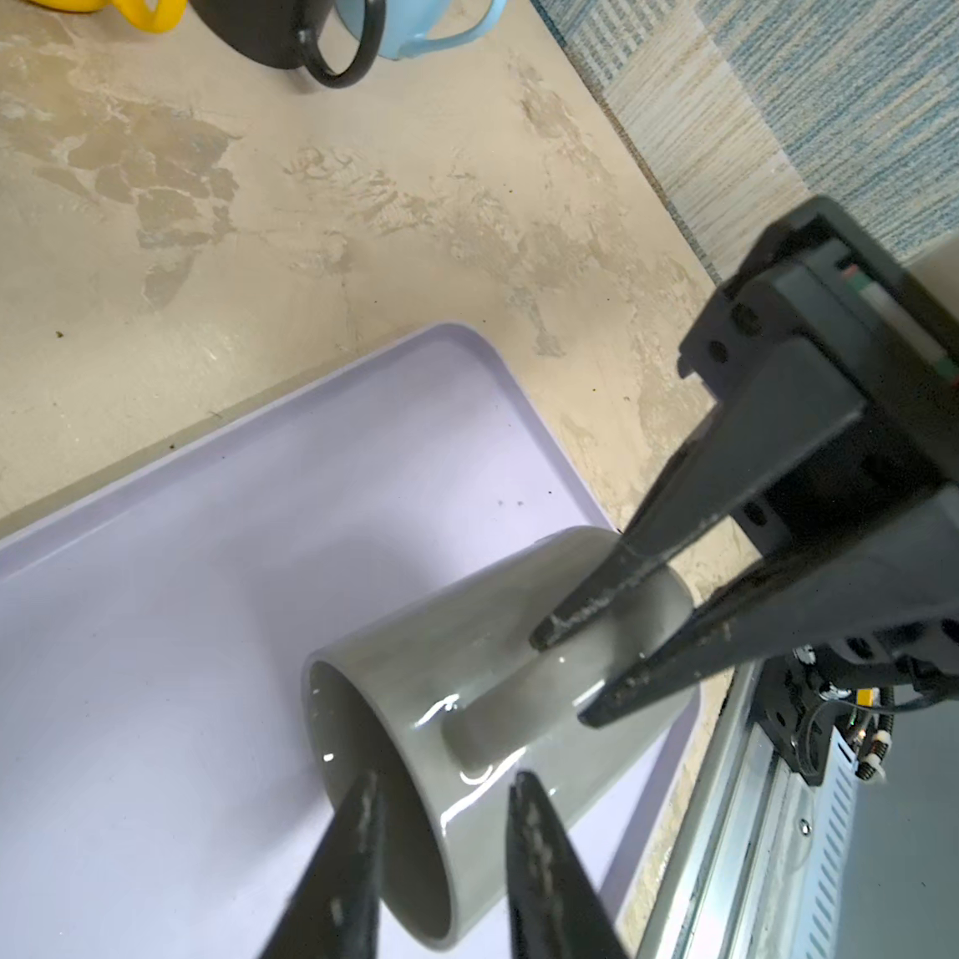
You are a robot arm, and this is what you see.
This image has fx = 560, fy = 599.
The horizontal and vertical correction to target the handle near 319,68 is 0.080 metres to the left and 0.145 metres up.
In the left-right direction, the grey mug is displaced from the claw by 0.005 metres to the left.
The distance separating the lilac tray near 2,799 from the fingertips is 0.153 metres.
The grey mug lies ahead of the gripper tips, along the gripper axis, by 0.042 metres.
